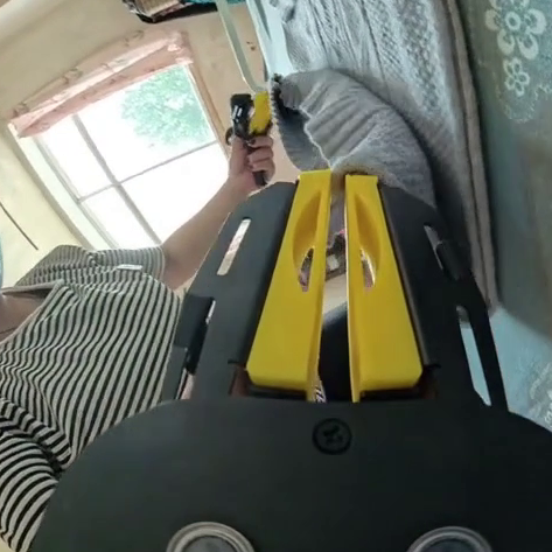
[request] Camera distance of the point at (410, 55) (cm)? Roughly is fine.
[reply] 17 cm
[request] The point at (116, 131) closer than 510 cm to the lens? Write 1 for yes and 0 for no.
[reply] 1
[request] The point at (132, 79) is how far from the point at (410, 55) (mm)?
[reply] 3483 mm
